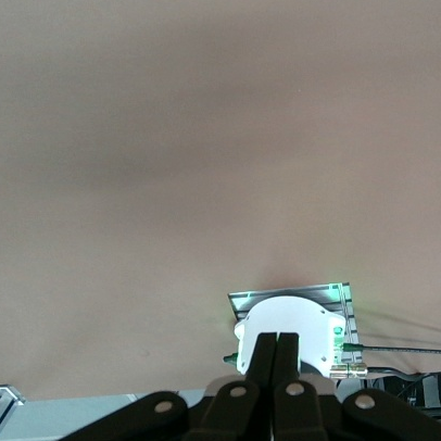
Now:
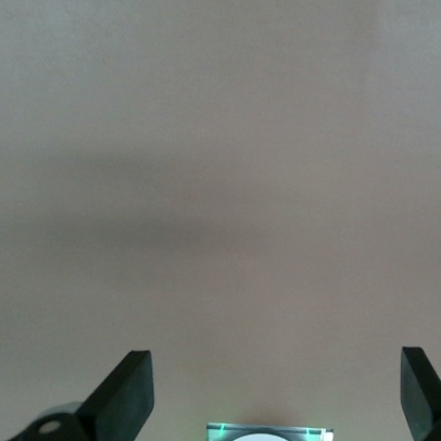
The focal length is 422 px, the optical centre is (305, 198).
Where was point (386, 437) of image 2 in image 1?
[399, 284]
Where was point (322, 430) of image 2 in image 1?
[338, 284]
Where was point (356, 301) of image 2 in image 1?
[337, 157]
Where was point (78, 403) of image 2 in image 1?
[110, 295]
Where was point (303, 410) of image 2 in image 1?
[314, 269]
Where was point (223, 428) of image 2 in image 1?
[247, 295]
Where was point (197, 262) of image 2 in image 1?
[157, 151]
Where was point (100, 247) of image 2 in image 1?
[60, 156]
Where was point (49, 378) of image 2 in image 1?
[78, 279]
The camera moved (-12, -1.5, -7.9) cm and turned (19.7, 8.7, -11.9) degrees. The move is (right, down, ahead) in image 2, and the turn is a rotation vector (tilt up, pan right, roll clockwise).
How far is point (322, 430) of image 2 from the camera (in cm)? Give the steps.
In image 1: (338, 284)
Lens distortion: small
Without the rotation = (338, 284) rotated by (-19.7, -8.7, 11.9) degrees = (236, 452)
Parallax in x = 236 - 322 = -86 px
Pixels from centre = 236 - 305 = -69 px
Depth = (focal length * move right - pixels from centre * move ahead) / parallax = (422 * (-12) - (-69) * (-7.9)) / (-86) = (-5064 - 545.1) / (-86) = -5609.1 / (-86) = 65.2 cm
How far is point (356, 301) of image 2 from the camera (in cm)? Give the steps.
In image 1: (337, 157)
Lens distortion: small
Without the rotation = (337, 157) rotated by (-19.7, -8.7, 11.9) degrees = (265, 305)
Parallax in x = 265 - 356 = -91 px
Pixels from centre = 265 - 305 = -40 px
Depth = (focal length * move right - pixels from centre * move ahead) / parallax = (422 * (-12) - (-40) * (-7.9)) / (-91) = (-5064 - 316) / (-91) = -5380 / (-91) = 59.1 cm
